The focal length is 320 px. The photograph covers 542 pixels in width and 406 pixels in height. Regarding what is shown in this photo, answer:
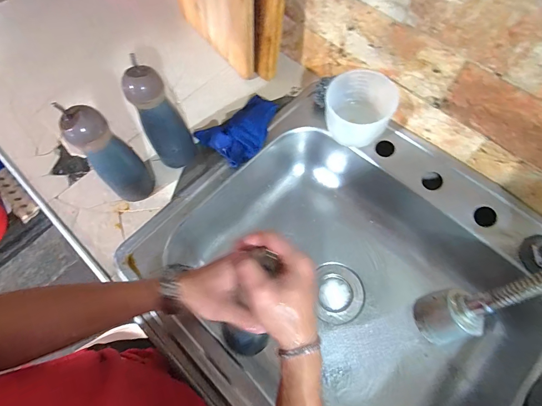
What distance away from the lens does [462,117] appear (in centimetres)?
51.5

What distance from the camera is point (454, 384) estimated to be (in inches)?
20.56

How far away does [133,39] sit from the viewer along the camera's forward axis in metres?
0.766

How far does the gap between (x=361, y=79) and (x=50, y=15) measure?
0.845 metres

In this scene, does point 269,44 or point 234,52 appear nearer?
point 269,44

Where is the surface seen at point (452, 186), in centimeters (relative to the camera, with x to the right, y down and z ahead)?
(31.6, -2.8, 55.2)

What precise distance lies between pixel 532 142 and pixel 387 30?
27.3 centimetres

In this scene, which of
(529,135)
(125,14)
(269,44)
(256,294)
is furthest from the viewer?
(125,14)

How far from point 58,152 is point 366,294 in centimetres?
67.7

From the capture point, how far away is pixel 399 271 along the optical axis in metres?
0.640

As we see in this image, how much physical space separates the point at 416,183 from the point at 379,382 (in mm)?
359

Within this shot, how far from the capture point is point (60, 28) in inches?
33.16

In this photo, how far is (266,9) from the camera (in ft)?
1.833

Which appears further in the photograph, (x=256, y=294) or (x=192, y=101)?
(x=192, y=101)

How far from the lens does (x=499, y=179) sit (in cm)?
54.7

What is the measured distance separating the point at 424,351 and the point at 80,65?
37.77 inches

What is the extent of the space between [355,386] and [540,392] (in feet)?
0.847

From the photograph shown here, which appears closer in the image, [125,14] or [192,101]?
[192,101]

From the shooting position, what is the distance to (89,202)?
586 mm

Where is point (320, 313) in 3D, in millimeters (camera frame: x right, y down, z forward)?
(97, 216, 618)

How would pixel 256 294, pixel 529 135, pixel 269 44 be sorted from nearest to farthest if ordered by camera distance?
pixel 256 294 < pixel 529 135 < pixel 269 44

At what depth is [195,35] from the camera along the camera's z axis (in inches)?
29.60

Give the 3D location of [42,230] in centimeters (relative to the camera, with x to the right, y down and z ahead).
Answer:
(-98.4, 11.8, 136.8)
